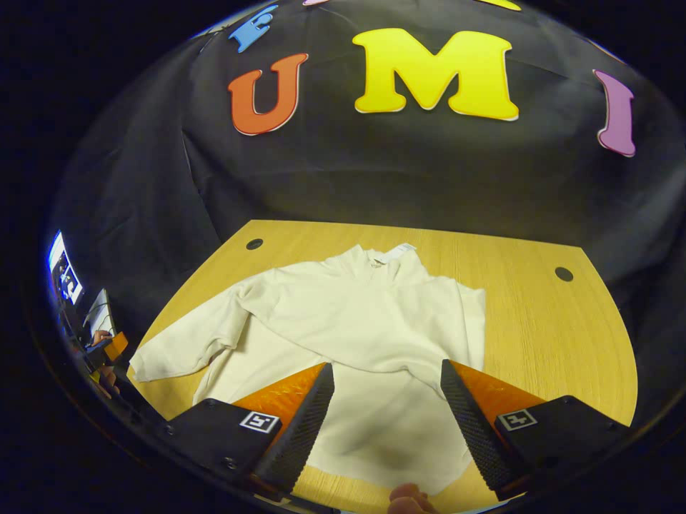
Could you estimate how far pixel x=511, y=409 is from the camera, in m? Depth: 0.058 m.
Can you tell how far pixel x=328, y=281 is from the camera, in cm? I'd say 46.9 cm.
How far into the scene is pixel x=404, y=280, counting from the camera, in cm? That's 43.5 cm.
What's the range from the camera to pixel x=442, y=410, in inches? I'd say 8.4 in.
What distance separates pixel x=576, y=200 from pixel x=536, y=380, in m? 0.517 m
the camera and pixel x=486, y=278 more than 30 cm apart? yep
